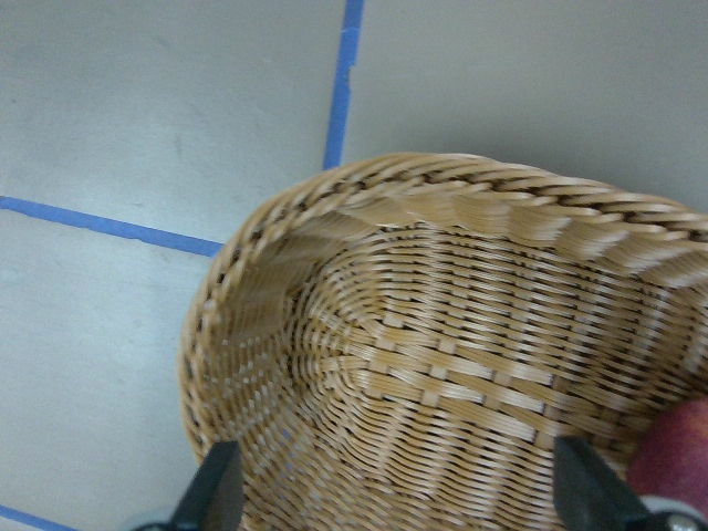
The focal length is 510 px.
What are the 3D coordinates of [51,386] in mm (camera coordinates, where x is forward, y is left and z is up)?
(357, 217, -87)

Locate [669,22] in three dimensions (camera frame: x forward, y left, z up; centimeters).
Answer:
(24.6, -15.0, 11.6)

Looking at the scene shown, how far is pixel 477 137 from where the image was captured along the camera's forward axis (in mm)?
272

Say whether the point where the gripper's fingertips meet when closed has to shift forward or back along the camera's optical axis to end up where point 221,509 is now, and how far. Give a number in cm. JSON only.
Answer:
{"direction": "back", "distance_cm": 3.5}

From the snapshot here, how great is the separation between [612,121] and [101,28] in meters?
0.29

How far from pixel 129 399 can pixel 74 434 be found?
0.185ft

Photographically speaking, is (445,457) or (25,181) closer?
(445,457)

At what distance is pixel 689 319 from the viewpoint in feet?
0.89

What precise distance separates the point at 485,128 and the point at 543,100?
0.03 metres

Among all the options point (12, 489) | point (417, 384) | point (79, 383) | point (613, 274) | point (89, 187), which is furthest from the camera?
point (12, 489)

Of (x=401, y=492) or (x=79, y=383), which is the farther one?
(x=79, y=383)

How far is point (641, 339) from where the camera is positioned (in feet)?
0.90

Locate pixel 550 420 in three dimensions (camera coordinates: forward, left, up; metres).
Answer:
(0.287, -0.107, -0.089)

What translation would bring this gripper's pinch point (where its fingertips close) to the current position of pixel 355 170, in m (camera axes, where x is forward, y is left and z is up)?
(0.060, 0.013, 0.099)

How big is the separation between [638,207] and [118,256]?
29.3 cm

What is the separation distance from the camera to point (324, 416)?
316mm

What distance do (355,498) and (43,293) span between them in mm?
244

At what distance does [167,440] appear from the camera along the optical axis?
348 mm

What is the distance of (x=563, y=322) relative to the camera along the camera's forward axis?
27.8 cm

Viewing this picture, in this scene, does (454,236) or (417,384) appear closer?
(454,236)

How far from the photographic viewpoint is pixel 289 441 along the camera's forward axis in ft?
1.00

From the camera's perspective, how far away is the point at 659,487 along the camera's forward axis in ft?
0.78

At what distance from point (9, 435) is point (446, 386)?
32.2 cm

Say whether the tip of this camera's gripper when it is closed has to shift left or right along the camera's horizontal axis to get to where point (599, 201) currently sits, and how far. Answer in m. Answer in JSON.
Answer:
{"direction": "right", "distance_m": 0.086}

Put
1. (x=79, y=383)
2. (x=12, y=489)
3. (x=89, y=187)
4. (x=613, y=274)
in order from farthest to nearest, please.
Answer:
(x=12, y=489) → (x=79, y=383) → (x=89, y=187) → (x=613, y=274)

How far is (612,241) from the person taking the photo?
237mm

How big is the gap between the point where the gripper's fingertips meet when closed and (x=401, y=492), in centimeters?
17.1
